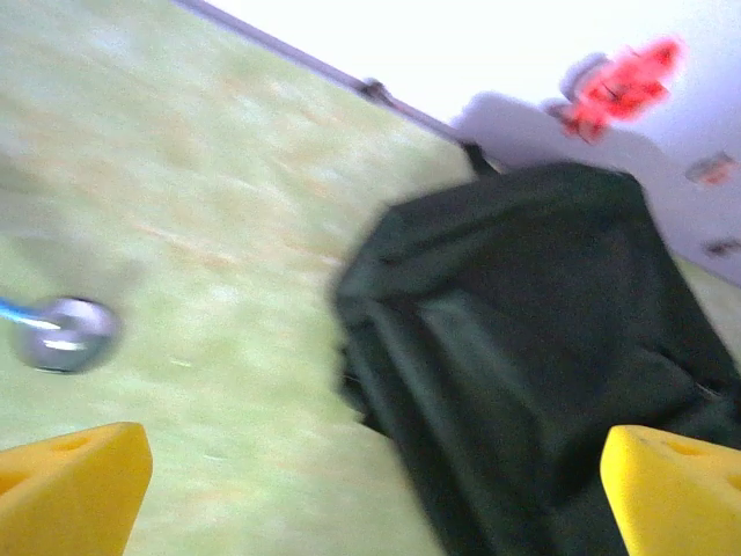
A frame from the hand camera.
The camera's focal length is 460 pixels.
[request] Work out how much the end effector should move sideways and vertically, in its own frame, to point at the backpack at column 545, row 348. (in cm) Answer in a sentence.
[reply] The gripper should go 10.7 cm right and 10.8 cm down.
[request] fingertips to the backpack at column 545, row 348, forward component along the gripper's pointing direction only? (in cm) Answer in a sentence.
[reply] It's 16.4 cm.
